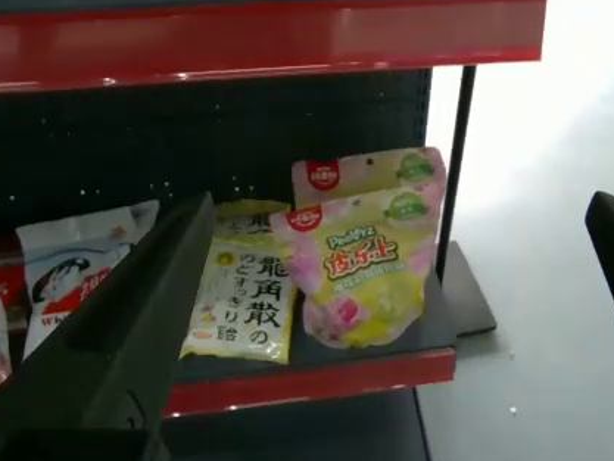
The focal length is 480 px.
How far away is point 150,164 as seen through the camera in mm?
750

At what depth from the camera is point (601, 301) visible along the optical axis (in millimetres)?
1173

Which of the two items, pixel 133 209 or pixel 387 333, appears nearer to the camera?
pixel 387 333

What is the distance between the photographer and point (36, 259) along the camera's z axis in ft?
2.205

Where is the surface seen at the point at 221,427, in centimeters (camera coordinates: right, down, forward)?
(-15.6, 36.9, 93.3)

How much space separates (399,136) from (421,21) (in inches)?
18.29

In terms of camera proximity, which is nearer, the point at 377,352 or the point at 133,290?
the point at 133,290

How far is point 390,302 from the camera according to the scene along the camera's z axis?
0.567 m

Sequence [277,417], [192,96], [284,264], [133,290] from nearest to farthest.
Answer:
[133,290]
[284,264]
[192,96]
[277,417]

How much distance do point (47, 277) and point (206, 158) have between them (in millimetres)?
262

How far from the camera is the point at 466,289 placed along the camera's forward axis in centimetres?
123.7

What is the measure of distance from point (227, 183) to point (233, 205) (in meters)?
0.036

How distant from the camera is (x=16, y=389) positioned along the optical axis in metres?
0.075

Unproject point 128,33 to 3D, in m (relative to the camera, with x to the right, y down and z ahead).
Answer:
(-0.097, -0.109, 0.277)

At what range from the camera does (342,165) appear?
54.0cm

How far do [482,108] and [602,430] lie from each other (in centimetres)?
115.5

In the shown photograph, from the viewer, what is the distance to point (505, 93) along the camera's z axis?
177.5 cm

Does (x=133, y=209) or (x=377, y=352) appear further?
(x=133, y=209)

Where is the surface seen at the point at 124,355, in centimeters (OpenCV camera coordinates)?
(-2.9, 2.0, 8.3)

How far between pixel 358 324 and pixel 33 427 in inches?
20.33

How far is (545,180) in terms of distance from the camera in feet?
4.850

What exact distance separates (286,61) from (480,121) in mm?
1554

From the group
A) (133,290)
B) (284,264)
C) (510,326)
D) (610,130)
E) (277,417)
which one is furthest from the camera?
(610,130)
